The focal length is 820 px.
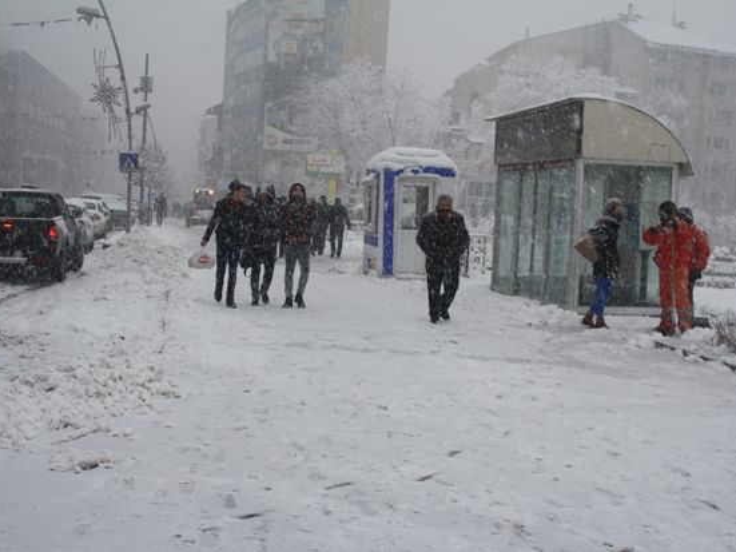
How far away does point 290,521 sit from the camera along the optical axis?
4.03 metres

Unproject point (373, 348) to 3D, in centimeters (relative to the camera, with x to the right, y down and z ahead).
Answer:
(6, 82, 928)

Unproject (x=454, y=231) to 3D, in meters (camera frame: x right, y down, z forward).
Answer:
(1.24, -0.63, 11.70)

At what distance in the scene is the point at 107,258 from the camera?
21.5 metres

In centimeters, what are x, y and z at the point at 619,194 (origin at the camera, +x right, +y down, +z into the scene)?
(415, -135, 1350)

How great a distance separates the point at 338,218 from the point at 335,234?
0.55 meters

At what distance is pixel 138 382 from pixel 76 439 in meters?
1.44

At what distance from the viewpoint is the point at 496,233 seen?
16544mm

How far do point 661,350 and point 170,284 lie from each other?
894cm

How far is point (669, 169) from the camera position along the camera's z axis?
1336 cm

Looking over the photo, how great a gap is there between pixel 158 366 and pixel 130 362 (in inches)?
10.6

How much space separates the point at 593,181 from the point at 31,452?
10533 millimetres

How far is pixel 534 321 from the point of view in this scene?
481 inches

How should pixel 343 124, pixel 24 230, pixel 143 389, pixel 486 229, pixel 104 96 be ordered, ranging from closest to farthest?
pixel 143 389, pixel 24 230, pixel 104 96, pixel 486 229, pixel 343 124

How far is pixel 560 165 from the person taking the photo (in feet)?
44.6

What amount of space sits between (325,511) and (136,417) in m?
2.24

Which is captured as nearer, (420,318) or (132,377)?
(132,377)

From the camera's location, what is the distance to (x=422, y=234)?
1176cm

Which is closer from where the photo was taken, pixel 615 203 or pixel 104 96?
pixel 615 203

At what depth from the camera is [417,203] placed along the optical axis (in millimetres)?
18814

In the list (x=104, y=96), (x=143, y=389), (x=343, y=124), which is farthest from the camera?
(x=343, y=124)

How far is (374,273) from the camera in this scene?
19.8 m
